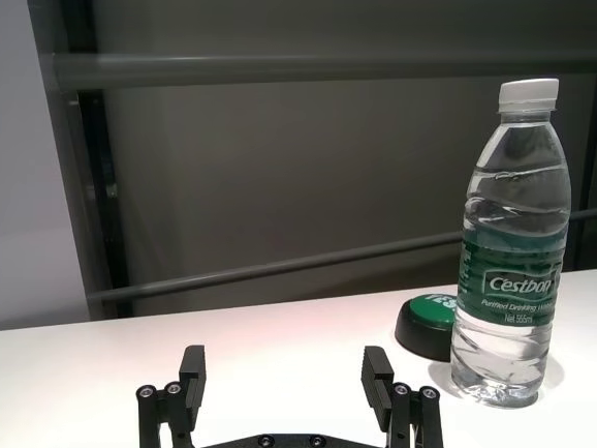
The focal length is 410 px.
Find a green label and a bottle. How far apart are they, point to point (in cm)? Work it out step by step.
Green label: at (508, 289), depth: about 26.0 cm
Bottle: at (517, 196), depth: about 24.7 cm
Difference in the image plane: about 5.9 cm
Depth difference = 26.0 - 24.7 = 1.3 cm
Straight-line distance = sqrt(difference in the image plane^2 + depth difference^2) = sqrt(5.9^2 + 1.3^2) = 6.0 cm
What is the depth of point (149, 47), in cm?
75.6
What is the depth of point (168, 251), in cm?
88.7
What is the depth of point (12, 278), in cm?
47.0
